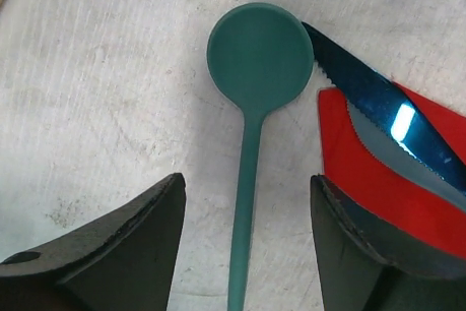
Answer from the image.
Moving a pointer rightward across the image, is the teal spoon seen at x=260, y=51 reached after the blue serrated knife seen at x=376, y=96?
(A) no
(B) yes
(A) no
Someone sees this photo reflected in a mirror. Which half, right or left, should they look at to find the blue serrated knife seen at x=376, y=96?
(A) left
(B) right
(A) left
